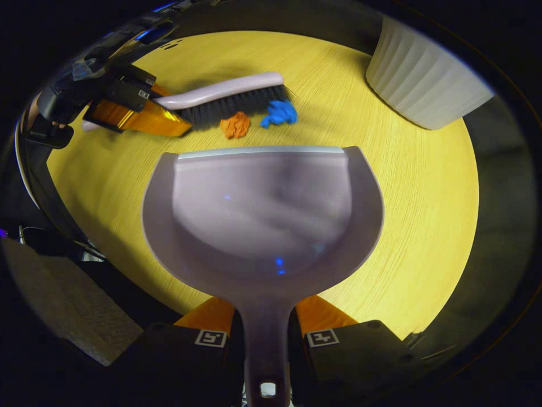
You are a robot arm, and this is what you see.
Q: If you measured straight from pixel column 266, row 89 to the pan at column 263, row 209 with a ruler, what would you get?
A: ~6.7 inches.
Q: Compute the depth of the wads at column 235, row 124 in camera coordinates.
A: ~8.0 inches.
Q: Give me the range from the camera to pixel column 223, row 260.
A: ~5.8 inches.
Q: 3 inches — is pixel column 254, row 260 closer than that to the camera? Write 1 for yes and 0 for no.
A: 0
